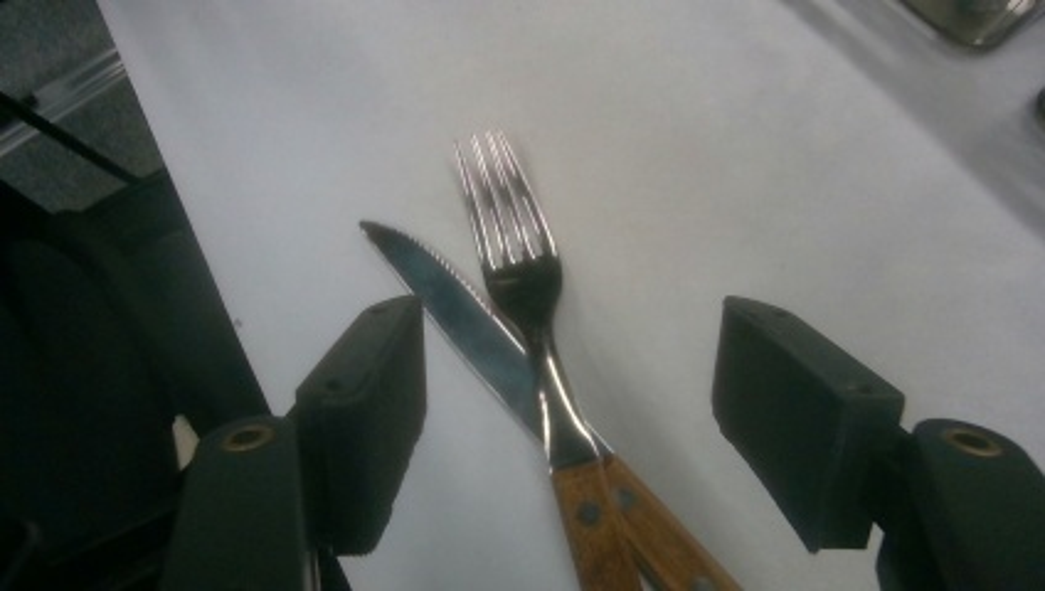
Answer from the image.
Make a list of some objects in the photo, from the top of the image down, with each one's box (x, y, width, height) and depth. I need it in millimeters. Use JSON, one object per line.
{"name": "fork with wooden handle", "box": [456, 133, 283, 458], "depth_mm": 128}
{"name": "black chair", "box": [0, 170, 269, 419], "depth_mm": 247}
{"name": "knife with wooden handle", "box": [360, 222, 379, 369], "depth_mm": 130}

